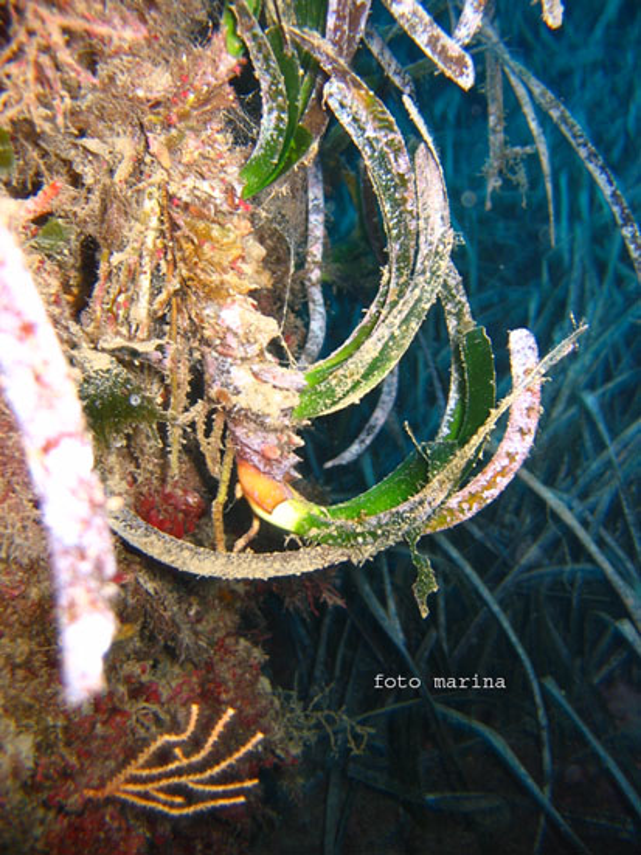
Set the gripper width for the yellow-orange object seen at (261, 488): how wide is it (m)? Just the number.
0.010
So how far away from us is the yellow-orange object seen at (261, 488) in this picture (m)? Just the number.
0.147
